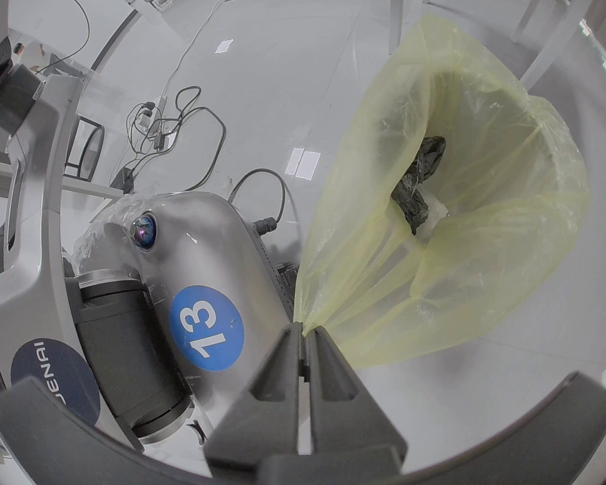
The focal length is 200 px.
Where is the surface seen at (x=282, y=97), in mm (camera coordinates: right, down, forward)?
(-55, -389, 449)

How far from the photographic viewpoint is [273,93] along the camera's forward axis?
1.502 ft

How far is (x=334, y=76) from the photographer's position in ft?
1.341

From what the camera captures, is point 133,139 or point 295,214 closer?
point 295,214

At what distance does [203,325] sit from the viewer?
0.192m

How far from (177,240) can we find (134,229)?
58 millimetres

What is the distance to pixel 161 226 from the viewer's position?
0.203m

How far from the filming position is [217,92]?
0.517m

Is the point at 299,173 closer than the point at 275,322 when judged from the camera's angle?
No

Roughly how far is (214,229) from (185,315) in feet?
0.336

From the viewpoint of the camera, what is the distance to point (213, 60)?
1.753 ft

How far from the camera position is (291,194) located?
0.436m

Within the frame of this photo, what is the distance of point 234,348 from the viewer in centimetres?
18.8

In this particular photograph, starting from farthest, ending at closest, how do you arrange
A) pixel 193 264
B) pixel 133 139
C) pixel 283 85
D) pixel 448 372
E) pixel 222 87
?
pixel 133 139
pixel 222 87
pixel 283 85
pixel 448 372
pixel 193 264

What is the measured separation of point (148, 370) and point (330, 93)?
24.91 inches

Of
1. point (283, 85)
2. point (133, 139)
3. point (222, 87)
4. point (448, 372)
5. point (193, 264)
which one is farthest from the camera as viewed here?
point (133, 139)

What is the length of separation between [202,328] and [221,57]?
0.879 metres

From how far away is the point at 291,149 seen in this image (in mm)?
439

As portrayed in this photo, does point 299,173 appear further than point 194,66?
No

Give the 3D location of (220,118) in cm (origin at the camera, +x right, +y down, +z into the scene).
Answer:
(-25.4, -37.7, 50.6)

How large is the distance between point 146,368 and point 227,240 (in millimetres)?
188

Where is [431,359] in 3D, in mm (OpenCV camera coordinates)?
(274, 256, 348)

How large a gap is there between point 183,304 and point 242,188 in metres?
0.349
